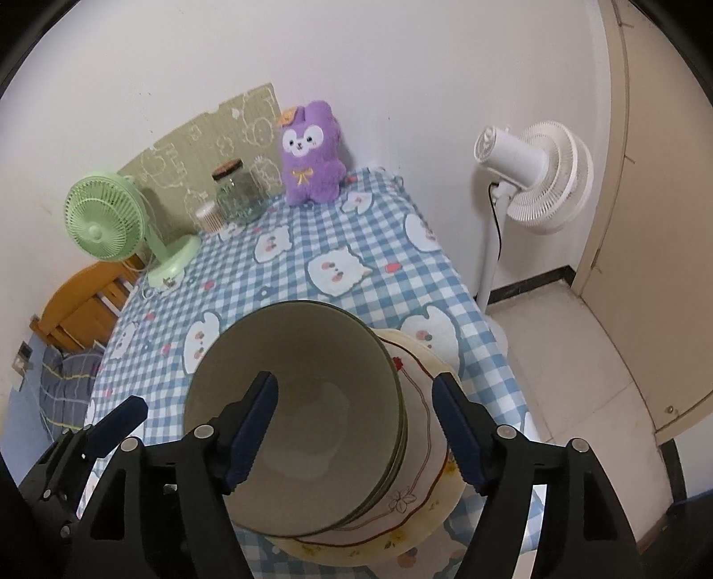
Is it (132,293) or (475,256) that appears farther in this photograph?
(475,256)

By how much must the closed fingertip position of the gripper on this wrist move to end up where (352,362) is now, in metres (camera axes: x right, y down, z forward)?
(-0.002, -0.009, 0.002)

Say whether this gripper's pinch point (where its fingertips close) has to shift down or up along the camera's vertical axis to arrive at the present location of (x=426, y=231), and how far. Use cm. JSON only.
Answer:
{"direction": "up", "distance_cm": 14.9}

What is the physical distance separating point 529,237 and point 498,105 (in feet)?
1.775

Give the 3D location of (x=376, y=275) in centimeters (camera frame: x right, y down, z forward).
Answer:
(2.9, -4.0, 35.7)

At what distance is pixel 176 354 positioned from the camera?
35.6cm

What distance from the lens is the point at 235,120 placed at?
46.2 centimetres

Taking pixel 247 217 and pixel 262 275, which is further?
pixel 247 217

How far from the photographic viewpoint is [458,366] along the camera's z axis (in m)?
0.248

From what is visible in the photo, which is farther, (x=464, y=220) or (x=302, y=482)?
(x=464, y=220)

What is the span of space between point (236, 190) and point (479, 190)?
65.0cm

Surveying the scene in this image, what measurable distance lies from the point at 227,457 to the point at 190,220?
724 millimetres

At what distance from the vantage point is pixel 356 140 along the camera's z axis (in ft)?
1.819

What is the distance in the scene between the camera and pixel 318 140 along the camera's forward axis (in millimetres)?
458

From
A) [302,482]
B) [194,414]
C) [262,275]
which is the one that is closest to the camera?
[302,482]

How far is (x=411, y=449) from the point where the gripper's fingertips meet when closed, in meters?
0.085

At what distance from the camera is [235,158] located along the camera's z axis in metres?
0.528

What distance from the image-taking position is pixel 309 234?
0.459 meters

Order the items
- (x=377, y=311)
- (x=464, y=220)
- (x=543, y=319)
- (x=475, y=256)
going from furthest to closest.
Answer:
(x=543, y=319), (x=475, y=256), (x=464, y=220), (x=377, y=311)

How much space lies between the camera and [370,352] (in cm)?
12.7

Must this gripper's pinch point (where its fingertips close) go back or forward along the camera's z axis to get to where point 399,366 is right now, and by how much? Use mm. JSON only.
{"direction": "forward", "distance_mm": 83}

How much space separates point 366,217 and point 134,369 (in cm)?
49.7

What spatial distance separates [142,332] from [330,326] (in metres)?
0.497

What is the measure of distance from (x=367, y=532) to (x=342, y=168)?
55.9 centimetres

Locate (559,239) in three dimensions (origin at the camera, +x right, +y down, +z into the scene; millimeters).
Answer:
(855, -277, 889)

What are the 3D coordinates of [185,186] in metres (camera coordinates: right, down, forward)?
(-0.419, -0.297, 0.540)

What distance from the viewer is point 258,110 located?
0.459 meters
